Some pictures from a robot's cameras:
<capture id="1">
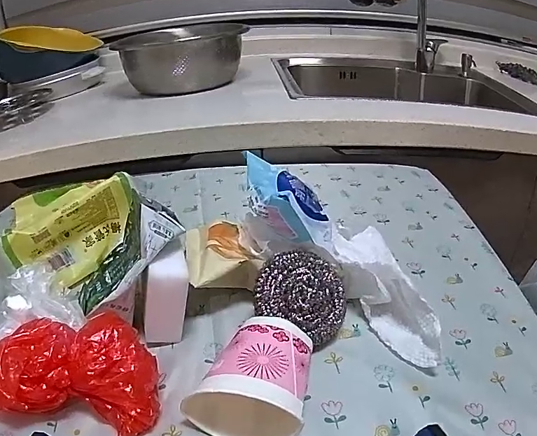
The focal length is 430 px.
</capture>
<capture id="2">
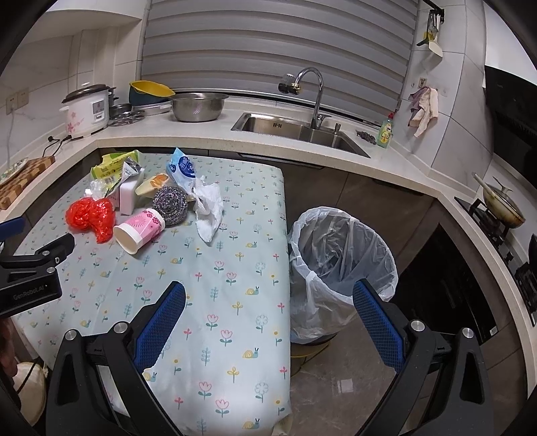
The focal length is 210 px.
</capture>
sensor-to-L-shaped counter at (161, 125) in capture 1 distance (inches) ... 24.7
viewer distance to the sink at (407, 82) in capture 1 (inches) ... 41.6
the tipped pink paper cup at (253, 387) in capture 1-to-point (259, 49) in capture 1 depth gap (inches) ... 33.4
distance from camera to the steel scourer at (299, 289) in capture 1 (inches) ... 12.8
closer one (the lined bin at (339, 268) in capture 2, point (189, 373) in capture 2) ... point (189, 373) in capture 2
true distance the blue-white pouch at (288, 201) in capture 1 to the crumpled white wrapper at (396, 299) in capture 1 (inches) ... 4.8
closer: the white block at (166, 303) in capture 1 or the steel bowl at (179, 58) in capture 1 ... white block
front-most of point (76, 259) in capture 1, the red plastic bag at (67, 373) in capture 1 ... red plastic bag at (67, 373) in capture 1
